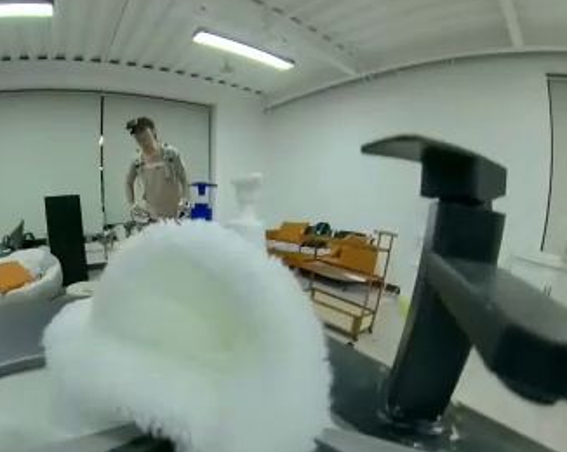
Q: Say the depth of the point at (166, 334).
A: Approximately 0.06 m
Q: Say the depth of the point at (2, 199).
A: Approximately 2.38 m
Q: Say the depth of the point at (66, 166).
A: Approximately 2.99 m
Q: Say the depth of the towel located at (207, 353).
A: Approximately 0.07 m
